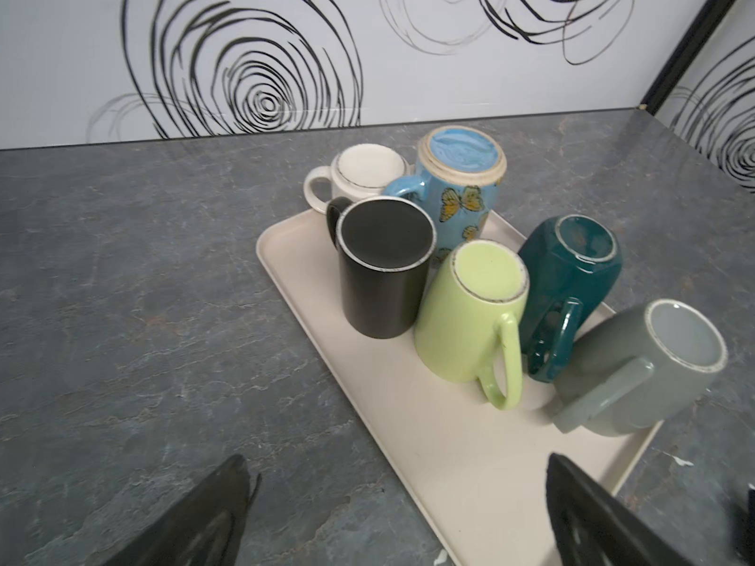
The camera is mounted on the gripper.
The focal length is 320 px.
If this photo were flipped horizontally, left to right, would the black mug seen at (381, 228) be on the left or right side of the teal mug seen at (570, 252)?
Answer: right
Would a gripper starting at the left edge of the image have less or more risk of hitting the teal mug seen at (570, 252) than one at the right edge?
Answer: less
